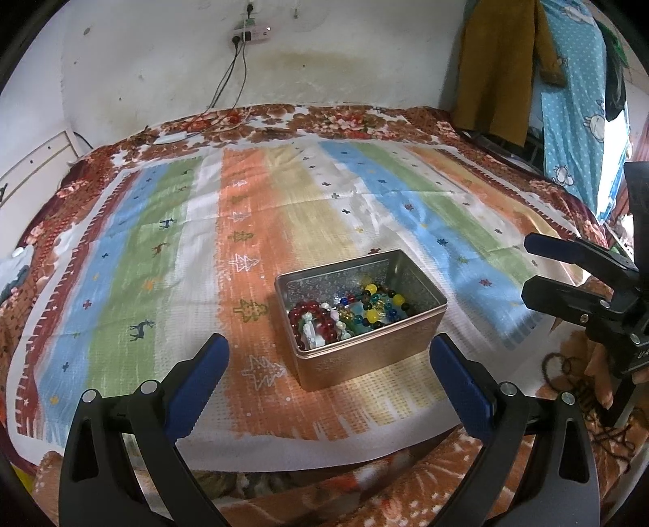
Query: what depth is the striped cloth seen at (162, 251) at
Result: 13.1 inches.
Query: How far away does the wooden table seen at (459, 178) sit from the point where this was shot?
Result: I don't see a wooden table.
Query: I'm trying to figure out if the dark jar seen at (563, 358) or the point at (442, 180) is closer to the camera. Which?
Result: I can't spot any dark jar.
